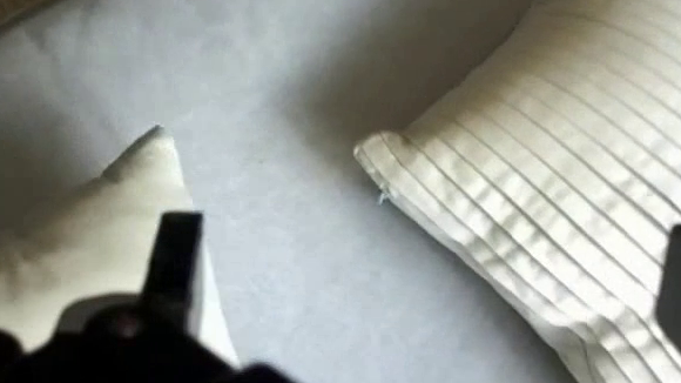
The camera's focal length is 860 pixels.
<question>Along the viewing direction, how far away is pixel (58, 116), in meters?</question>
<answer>Depth: 0.482 meters.</answer>
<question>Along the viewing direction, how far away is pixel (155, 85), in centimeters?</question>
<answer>Roughly 50.7 centimeters from the viewpoint.</answer>
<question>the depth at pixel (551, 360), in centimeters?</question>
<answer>About 54.2 centimeters from the camera.</answer>
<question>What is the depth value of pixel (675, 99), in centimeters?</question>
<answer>Close to 47.2 centimeters.</answer>
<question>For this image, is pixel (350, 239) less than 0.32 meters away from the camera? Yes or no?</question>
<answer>no</answer>
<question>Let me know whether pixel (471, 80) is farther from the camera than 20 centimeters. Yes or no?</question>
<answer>yes</answer>
